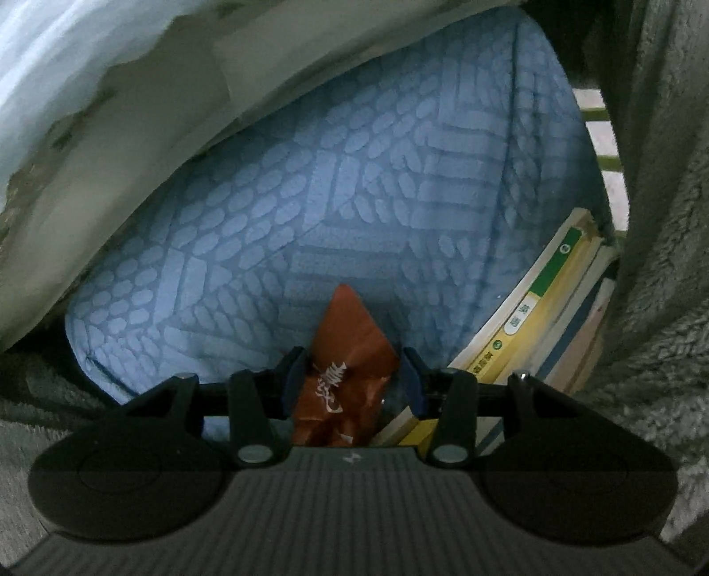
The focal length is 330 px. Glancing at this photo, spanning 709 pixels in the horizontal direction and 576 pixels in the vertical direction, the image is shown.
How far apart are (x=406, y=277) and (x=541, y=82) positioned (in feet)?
0.516

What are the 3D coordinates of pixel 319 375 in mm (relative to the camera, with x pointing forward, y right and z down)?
(149, -16, 45)

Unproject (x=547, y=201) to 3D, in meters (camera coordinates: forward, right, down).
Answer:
(0.181, 0.122, -0.049)

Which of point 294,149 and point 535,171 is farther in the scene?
point 535,171

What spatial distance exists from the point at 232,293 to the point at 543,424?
13.8 cm

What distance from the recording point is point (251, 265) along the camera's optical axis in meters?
0.151

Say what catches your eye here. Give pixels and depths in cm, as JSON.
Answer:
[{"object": "red snack packet", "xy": [346, 367], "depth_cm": 14.6}, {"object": "blue cushion", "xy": [355, 200], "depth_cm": 15.6}]

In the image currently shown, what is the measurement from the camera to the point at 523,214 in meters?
0.179

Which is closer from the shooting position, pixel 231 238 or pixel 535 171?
pixel 231 238

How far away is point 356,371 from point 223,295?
72mm

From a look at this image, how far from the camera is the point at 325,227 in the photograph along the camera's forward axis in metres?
0.155

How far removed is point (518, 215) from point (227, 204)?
15.9cm

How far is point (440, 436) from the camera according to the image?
0.223 feet

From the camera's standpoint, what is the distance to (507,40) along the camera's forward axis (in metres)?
0.150

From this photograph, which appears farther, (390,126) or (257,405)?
(390,126)

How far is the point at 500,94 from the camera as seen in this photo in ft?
0.525

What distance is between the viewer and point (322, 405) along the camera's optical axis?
143mm

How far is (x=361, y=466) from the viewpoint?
2.23 inches
